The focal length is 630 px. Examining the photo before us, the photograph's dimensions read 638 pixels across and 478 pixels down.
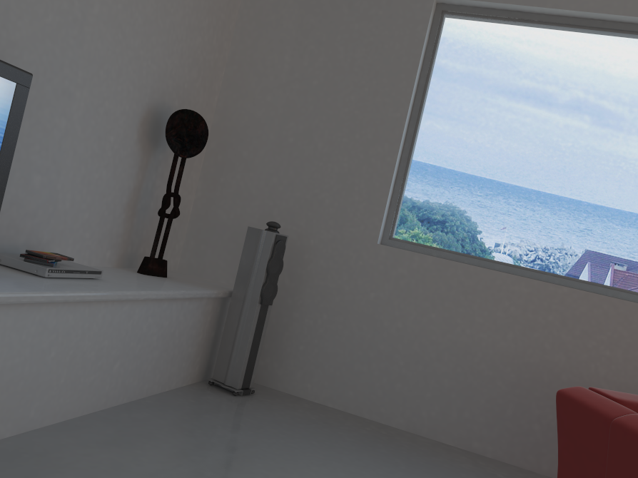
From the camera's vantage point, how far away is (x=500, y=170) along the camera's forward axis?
4.37 meters

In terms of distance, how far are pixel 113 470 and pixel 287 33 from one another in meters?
3.37

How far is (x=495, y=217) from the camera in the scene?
435 centimetres

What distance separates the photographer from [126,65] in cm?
384

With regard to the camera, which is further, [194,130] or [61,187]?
[194,130]

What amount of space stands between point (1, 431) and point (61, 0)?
2.12m

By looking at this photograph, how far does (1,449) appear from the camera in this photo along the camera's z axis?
2608mm

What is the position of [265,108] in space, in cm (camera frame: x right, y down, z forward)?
(-40, -99, 480)

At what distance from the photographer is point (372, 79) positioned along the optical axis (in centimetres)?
456

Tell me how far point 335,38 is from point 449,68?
86 cm

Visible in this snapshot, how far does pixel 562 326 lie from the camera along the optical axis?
13.3 feet

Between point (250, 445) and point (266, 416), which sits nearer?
point (250, 445)

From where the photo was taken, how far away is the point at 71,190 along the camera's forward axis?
3.64 m

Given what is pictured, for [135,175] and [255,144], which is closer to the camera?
[135,175]

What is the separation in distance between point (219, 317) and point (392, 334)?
1.21 metres

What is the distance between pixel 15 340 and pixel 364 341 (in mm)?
2405

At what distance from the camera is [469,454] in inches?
162

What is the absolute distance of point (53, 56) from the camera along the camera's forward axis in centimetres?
329

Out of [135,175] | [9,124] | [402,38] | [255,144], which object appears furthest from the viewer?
[255,144]

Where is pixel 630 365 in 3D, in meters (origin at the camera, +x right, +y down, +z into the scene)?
(1.94, 0.79, 3.92)

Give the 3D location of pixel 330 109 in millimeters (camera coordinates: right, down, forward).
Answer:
(87, -952, 4645)

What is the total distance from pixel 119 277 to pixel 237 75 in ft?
6.44

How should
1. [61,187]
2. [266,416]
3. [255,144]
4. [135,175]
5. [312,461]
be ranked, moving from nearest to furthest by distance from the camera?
[312,461] < [61,187] < [266,416] < [135,175] < [255,144]
